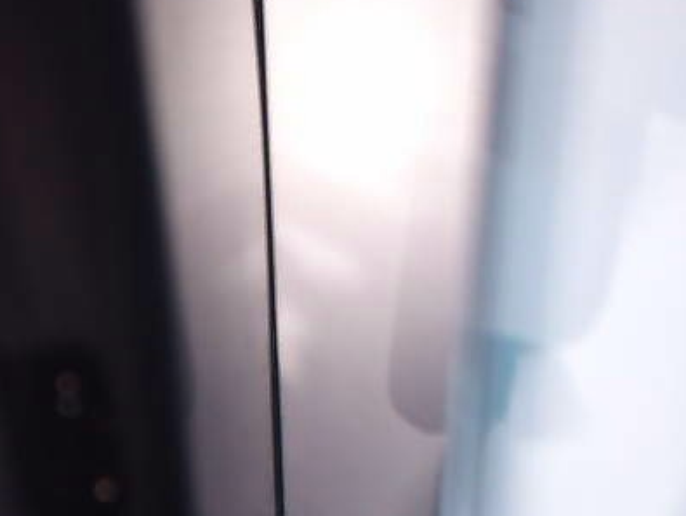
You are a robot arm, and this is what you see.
### Kindly provide the distance between the spot at pixel 353,357 and the spot at pixel 582,188. [cm] Leave out the unit.
7.4

### farther from camera: the spot at pixel 454,14 or the spot at pixel 283,388?
spot at pixel 283,388

### Which is nearer to us in this shot, the spot at pixel 582,188 or the spot at pixel 306,284?
spot at pixel 582,188

### Length of the straight line joining the spot at pixel 619,416 and the spot at pixel 283,388? [cm] Leave out the unit.
9.4

### distance camera the spot at pixel 353,357
[cm] Leave out the unit.
21.7

### distance camera the spot at pixel 619,416
[cm] Leave out the unit.
19.4

### From this vantage point, how far off is the spot at pixel 537,381? [cm] Leave out the unit.
20.3

